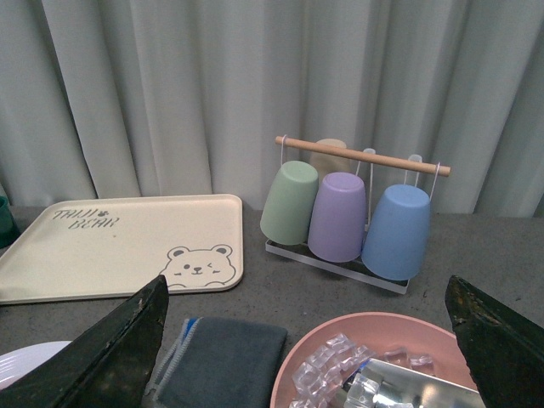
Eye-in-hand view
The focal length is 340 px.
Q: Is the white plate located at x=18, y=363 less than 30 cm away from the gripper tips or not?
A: no
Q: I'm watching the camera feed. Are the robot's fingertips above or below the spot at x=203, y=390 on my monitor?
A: above
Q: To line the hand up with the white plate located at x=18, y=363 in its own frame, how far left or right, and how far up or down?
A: left: 28.0 cm, down: 25.4 cm
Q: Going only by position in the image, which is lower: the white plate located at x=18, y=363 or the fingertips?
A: the white plate located at x=18, y=363
